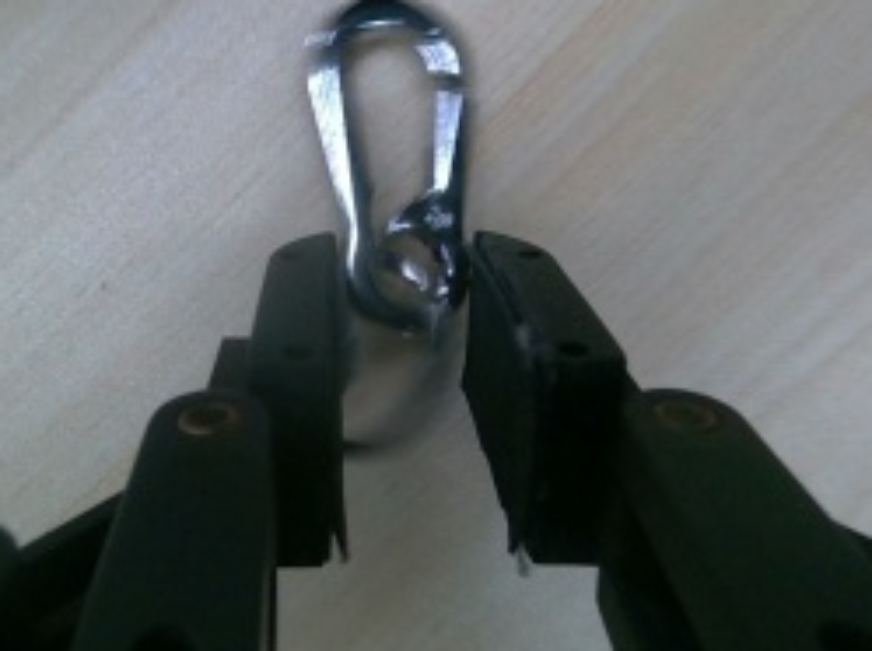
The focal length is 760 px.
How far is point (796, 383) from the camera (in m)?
0.12
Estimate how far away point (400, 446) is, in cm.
11.9
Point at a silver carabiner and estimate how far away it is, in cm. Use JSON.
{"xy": [407, 267], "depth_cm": 11.7}
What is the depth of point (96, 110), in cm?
11.6
